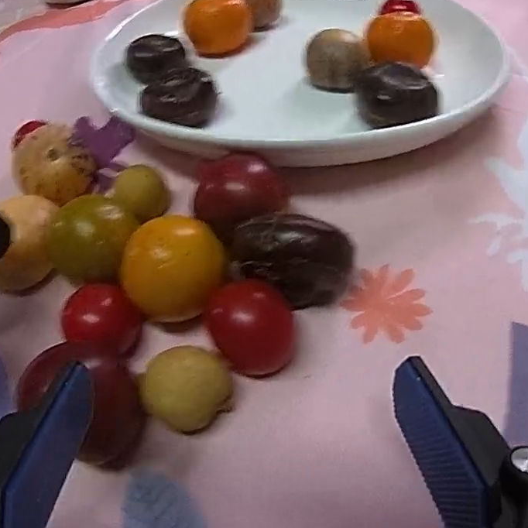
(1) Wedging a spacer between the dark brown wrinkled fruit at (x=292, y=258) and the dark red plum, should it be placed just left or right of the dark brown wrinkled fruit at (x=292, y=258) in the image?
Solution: Left
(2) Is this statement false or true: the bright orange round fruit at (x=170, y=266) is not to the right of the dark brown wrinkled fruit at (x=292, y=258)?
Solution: True
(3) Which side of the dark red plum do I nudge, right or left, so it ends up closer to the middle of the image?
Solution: Left
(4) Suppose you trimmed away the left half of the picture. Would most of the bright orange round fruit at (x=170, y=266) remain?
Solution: No
